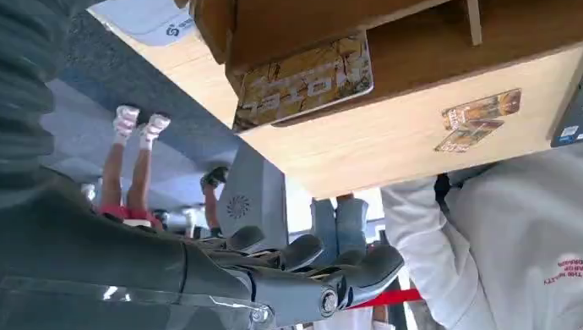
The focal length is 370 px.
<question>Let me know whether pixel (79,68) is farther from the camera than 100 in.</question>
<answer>Nope</answer>
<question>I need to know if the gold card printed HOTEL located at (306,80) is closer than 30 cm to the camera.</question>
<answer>Yep</answer>
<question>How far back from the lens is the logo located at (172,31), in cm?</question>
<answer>26.2 cm</answer>
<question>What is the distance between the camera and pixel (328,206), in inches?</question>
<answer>72.3 in</answer>
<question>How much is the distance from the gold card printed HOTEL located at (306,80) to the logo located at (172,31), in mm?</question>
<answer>167 mm</answer>
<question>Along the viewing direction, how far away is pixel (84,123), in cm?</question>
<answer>168.0 cm</answer>
